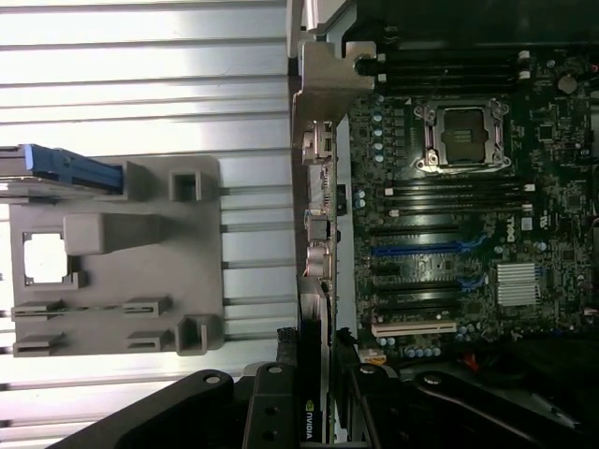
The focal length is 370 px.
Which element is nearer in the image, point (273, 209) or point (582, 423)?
point (582, 423)

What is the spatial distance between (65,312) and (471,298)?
16.60 inches

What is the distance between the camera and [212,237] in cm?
39.5

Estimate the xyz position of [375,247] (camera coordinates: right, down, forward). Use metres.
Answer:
(0.080, 0.019, 0.383)

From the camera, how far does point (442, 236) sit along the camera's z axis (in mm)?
386

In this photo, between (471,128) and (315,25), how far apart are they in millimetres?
225

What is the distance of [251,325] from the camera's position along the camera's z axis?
1.320 feet

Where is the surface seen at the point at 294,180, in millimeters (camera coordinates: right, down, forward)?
(-5, -51, 384)

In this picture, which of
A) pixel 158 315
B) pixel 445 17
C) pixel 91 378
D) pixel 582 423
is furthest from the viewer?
pixel 91 378

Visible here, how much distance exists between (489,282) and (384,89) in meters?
0.231

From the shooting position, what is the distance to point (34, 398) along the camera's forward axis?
396 mm

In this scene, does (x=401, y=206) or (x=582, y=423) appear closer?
(x=582, y=423)

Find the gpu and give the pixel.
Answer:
[306,424]

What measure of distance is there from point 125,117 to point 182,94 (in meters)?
0.065

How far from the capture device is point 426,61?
1.239 ft

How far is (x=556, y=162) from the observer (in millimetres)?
389

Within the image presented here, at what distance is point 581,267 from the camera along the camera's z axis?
0.394 m

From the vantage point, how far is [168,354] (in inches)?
15.72
